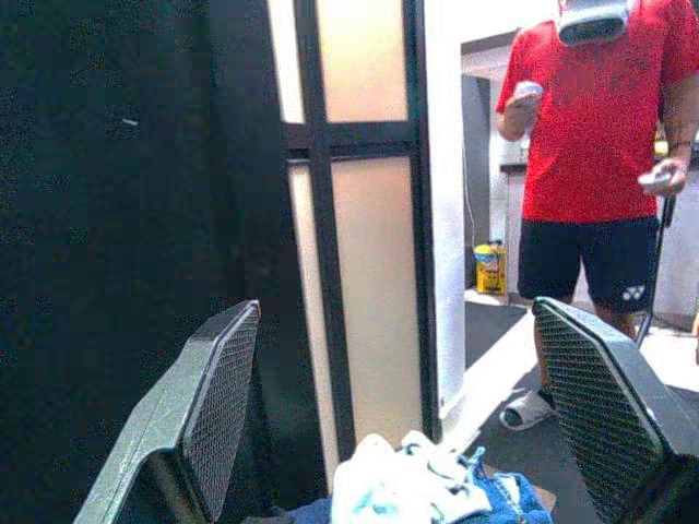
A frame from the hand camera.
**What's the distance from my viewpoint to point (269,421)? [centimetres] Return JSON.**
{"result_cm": 55.0}

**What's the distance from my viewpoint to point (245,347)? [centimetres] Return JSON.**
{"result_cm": 10.0}

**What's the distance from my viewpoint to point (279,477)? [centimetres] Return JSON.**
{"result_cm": 57.2}

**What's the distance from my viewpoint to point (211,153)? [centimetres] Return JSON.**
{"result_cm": 45.4}

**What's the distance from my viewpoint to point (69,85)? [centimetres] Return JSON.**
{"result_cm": 34.6}

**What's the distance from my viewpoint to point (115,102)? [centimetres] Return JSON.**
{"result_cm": 37.6}

